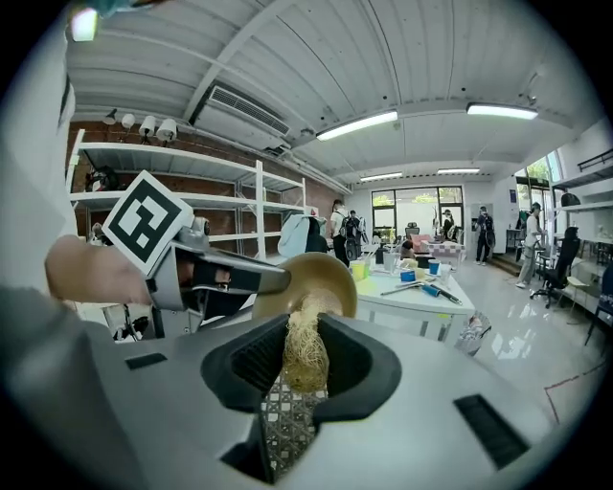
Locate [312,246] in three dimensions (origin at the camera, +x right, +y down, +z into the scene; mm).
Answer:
(68, 36, 1101)

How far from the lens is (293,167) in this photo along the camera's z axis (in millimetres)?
3035

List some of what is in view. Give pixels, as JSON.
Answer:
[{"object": "straw-coloured fibre scrubber", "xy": [305, 347]}]

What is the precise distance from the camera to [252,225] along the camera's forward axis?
93.45 inches

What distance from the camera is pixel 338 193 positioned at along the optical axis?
16.990 ft

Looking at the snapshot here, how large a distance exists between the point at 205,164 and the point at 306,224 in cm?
134.5

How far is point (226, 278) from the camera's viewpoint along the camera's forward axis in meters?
0.126

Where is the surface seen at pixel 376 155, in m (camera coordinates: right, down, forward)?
(1.826, -2.161, 3.071)

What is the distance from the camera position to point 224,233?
202.3 centimetres

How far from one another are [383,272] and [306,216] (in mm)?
687

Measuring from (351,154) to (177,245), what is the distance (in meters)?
3.971

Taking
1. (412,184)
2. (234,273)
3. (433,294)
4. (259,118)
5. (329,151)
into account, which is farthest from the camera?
(412,184)

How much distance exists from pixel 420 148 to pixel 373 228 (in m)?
2.965

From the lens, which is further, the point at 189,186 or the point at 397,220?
the point at 397,220

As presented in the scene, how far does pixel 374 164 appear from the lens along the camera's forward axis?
11.010 ft

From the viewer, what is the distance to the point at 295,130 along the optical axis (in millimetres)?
2274

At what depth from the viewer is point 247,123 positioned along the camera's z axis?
5.239 ft
